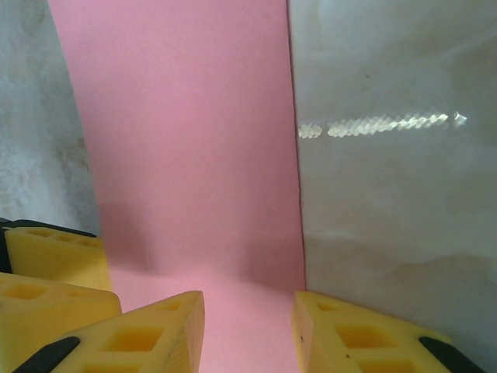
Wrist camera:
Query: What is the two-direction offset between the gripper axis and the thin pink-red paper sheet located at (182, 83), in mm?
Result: To center the thin pink-red paper sheet located at (182, 83) on the tool axis, the gripper moves 23 millimetres left and 60 millimetres up.
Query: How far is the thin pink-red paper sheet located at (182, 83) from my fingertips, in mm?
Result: Measured at the fingertips, my distance to the thin pink-red paper sheet located at (182, 83) is 76 millimetres.
